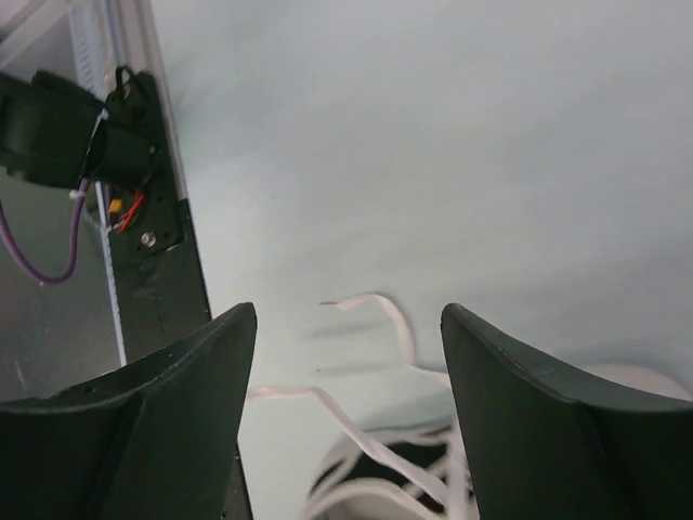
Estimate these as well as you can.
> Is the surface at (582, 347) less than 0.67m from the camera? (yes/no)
yes
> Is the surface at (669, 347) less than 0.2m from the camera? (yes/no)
no
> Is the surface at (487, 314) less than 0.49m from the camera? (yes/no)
yes
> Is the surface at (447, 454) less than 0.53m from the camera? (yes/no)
yes
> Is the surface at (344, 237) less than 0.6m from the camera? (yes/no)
yes
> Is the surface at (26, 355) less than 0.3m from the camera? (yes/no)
no
